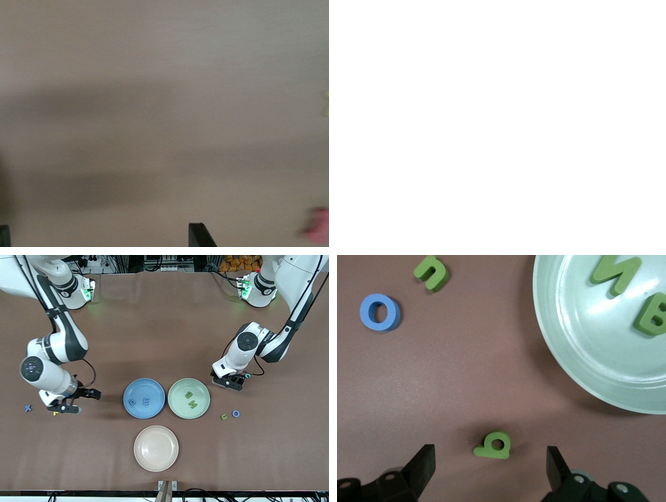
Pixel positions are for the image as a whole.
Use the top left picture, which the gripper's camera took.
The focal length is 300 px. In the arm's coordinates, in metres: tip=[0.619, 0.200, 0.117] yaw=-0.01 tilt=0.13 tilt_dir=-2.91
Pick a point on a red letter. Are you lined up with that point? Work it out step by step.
Red letter: pixel (322, 224)
Going straight down, the gripper lands at: (123, 163)
Offset right in the picture ≈ 0.181 m
Offset up in the picture ≈ -0.053 m
Picture right, in the arm's axes = (cos(yaw), sin(yaw)) = (cos(-0.01), sin(-0.01)) = (1.000, -0.010)
Picture up, in the arm's axes = (-sin(yaw), cos(yaw)) = (0.010, 1.000)
Move = offset right × picture right + offset up × picture up = 0.181 × (1.000, -0.010) + (-0.053) × (0.010, 1.000) = (0.180, -0.055) m
Goal = tip + move = (0.619, 0.200) + (0.180, -0.055) = (0.799, 0.145) m
Length of the move = √(0.180² + (-0.055)²) = 0.188 m
Lined up (within 0.02 m)? 0.188 ≥ 0.02, so no
